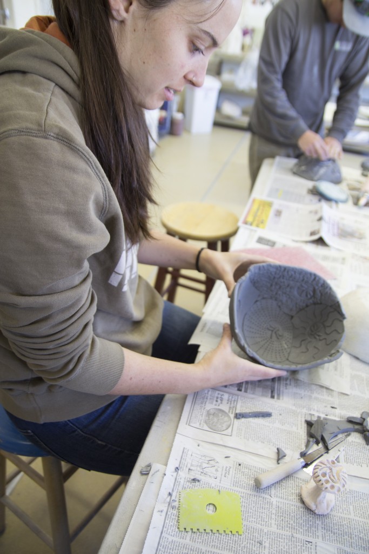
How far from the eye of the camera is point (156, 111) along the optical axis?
3.72 meters

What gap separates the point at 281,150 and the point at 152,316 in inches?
59.2

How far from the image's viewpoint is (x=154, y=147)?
3660 millimetres

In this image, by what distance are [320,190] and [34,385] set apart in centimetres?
139

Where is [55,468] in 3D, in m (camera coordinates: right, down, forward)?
(-0.30, 0.44, 0.92)

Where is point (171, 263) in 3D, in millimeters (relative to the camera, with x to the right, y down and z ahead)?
(-38, -38, 1148)

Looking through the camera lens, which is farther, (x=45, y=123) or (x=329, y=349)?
(x=329, y=349)

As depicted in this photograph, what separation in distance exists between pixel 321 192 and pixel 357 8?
777 millimetres

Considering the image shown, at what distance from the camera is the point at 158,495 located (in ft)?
1.98

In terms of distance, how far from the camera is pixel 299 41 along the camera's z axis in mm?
1861

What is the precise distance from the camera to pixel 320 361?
0.81m

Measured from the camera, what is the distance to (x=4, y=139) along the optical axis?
1.66 ft

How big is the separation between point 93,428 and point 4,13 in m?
2.36

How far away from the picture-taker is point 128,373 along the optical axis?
28.9 inches

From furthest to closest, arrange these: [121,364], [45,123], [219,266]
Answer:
1. [219,266]
2. [121,364]
3. [45,123]

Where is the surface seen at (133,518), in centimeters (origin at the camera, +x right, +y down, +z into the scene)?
(-7, 35, 58)

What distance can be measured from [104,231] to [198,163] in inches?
135

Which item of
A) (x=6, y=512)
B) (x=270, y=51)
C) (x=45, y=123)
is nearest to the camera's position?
(x=45, y=123)

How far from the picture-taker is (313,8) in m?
1.81

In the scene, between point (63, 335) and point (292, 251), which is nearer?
point (63, 335)

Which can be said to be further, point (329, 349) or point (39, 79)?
point (329, 349)

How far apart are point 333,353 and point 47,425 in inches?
24.2

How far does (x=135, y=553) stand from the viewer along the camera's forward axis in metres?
0.54
